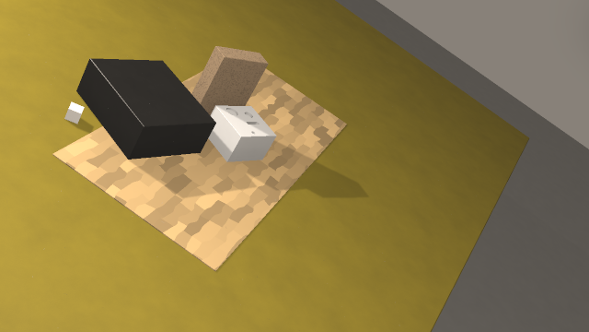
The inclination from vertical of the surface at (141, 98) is 90 deg.
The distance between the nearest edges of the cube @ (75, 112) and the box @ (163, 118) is 2 cm.
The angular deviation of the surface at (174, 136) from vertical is 0 deg.
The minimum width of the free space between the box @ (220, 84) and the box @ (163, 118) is 3 cm.
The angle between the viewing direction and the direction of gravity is 61 deg.
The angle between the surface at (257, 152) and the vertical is 0 deg.
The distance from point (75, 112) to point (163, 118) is 12 cm.
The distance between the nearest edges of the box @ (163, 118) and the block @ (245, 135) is 4 cm.
